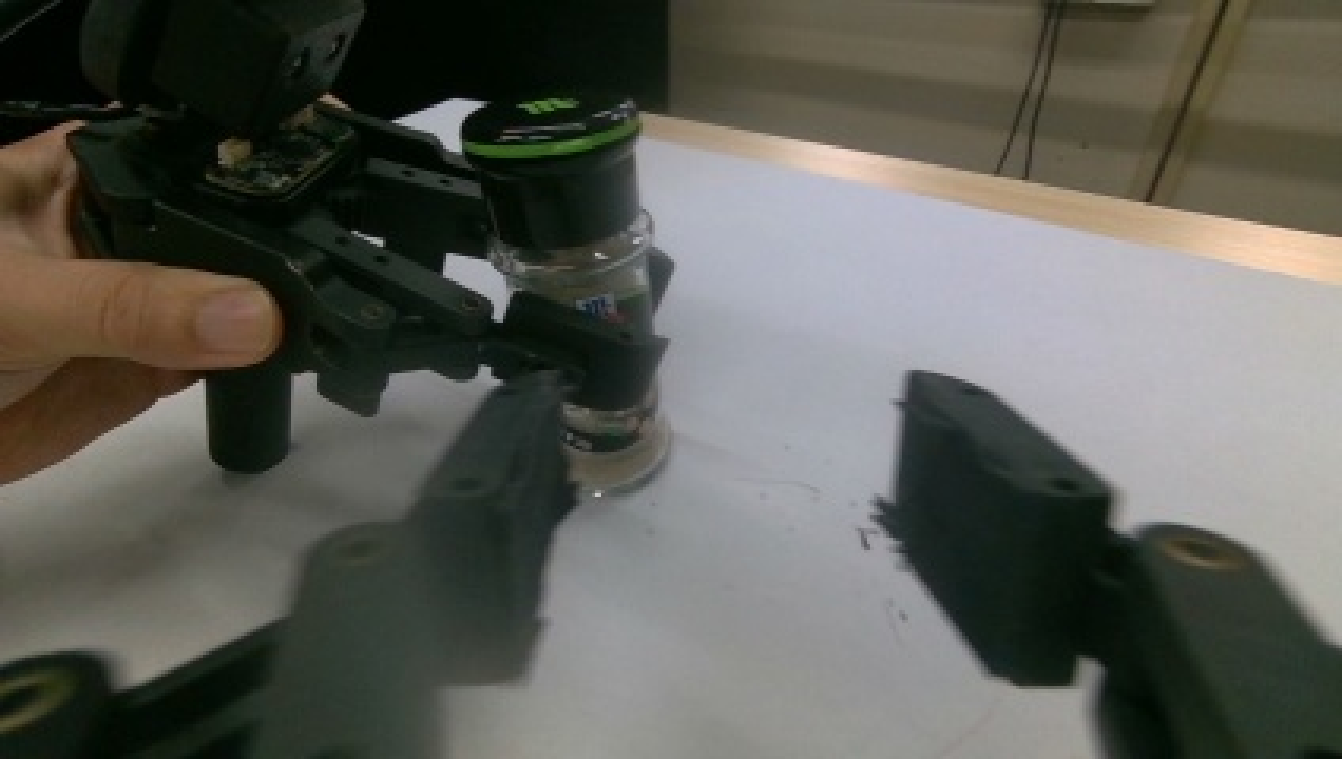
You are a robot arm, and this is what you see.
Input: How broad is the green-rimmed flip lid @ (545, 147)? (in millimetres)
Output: Something like 34 millimeters.
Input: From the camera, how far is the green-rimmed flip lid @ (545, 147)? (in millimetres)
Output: Approximately 148 millimeters.
